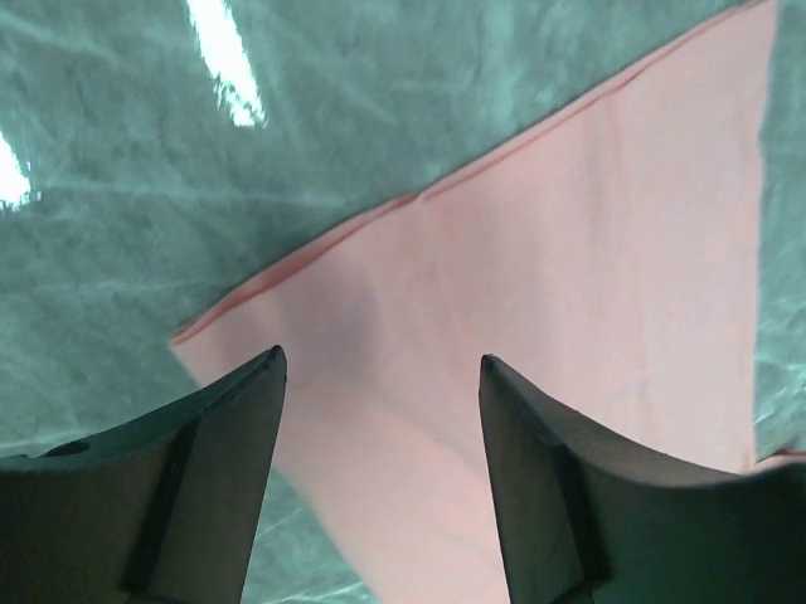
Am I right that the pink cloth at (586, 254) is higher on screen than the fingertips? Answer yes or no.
Yes.
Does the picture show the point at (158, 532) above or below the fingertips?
Below.
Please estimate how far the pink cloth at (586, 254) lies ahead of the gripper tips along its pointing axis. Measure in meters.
About 0.117 m.
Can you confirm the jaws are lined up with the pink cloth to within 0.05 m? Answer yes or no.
No.
